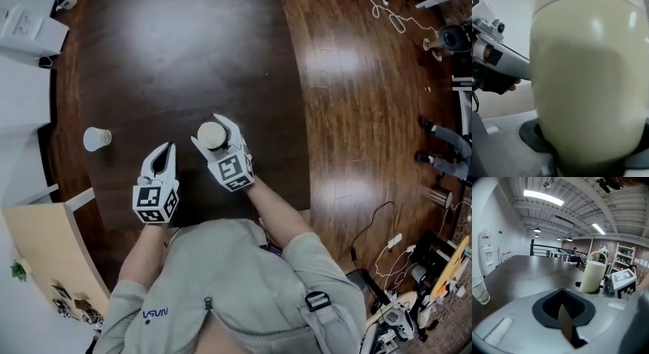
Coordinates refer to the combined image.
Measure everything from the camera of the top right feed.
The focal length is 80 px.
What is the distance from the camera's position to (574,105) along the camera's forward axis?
0.054m

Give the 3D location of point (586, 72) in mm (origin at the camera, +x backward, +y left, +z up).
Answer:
(-47, -14, 9)

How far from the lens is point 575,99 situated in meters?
0.053

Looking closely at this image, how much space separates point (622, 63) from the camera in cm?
3.8

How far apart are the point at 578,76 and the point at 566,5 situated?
50mm

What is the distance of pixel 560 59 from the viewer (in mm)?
51

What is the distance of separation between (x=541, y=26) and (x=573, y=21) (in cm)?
2.4

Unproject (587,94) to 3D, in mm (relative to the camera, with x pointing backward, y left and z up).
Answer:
(-49, -16, -4)

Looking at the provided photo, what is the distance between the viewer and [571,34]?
45 millimetres

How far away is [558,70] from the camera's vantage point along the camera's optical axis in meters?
0.053

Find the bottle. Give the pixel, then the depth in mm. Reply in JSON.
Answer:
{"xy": [588, 76], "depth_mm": 47}

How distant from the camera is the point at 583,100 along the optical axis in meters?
0.051

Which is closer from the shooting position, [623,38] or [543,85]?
[623,38]

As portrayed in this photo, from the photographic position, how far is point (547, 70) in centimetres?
5.6

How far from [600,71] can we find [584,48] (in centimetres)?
1.7
